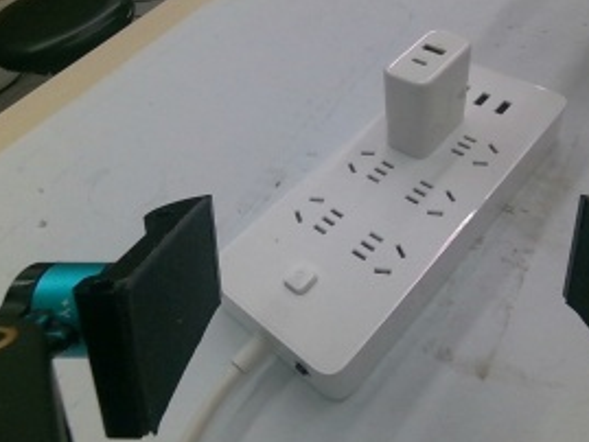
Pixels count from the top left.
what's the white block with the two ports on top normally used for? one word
Charging
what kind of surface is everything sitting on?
It's a pale, slightly scuffed tabletop with a light wood-coloured edge.
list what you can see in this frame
A white power strip with a white charger plugged in, a cable, black gripper jaws with a teal part, and part of a dark round seat.
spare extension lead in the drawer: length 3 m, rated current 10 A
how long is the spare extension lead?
The spare extension lead is 3 m long.
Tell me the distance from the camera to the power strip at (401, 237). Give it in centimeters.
about 22.3 cm
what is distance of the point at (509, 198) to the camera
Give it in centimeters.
about 25.6 cm
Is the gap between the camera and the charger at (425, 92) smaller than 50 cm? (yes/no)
yes
